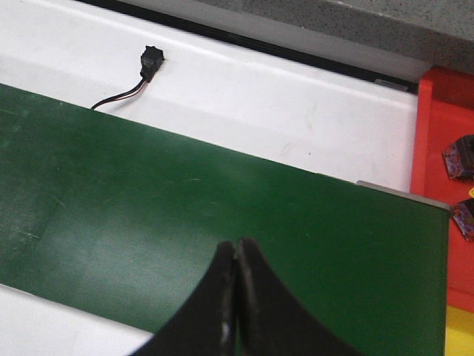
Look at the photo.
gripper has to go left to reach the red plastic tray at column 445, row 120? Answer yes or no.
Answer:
no
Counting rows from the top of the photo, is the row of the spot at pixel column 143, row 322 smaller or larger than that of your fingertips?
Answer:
The row number is larger for the spot at pixel column 143, row 322.
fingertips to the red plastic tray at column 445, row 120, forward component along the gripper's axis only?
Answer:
11.7 inches more.
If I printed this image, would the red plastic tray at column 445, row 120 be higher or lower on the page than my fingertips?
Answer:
The red plastic tray at column 445, row 120 is higher in the image.
